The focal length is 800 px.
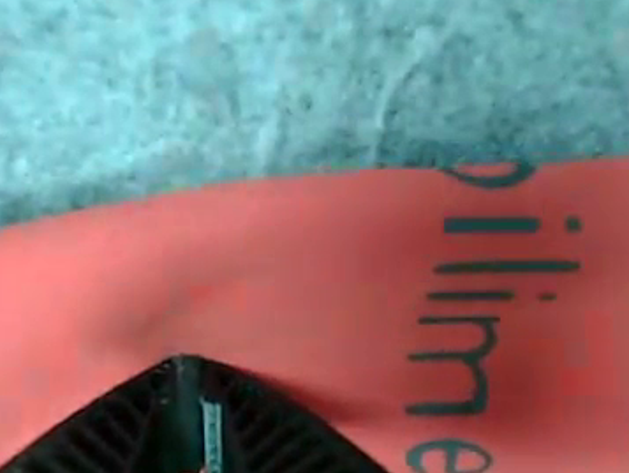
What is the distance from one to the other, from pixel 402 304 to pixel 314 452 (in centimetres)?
2.5

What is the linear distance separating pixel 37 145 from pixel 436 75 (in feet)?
0.169

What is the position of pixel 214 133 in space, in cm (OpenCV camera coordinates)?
(-1.3, -1.3, 10.3)

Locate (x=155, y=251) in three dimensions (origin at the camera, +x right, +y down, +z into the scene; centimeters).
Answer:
(-2.1, 0.2, 10.5)

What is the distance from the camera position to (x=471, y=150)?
0.355ft

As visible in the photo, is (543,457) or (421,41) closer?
(421,41)

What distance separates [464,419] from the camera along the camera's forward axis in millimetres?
125

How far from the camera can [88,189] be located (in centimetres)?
10.4

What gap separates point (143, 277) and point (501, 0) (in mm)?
57

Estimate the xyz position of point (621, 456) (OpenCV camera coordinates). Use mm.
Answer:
(47, 34, 129)

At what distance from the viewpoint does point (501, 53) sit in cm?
10.3

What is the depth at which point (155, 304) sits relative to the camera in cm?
10.9

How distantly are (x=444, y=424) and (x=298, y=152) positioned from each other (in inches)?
1.93

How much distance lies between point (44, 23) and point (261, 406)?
0.058 m

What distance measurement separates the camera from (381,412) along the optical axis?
123 mm

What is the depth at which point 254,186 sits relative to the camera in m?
0.105

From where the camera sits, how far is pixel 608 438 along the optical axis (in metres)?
0.128

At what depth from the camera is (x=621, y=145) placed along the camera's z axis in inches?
4.35
